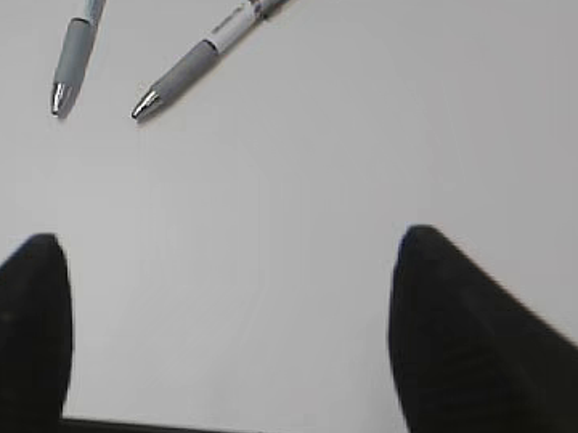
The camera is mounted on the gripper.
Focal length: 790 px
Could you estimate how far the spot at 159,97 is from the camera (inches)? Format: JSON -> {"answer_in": 14.7}
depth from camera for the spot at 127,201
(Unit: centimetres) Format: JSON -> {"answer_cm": 35.8}
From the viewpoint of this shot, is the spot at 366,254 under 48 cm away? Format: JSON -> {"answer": true}
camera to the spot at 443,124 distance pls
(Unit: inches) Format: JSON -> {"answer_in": 14.8}
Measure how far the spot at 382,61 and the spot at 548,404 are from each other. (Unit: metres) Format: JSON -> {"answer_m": 0.327}
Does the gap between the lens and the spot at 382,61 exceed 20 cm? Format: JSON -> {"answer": true}
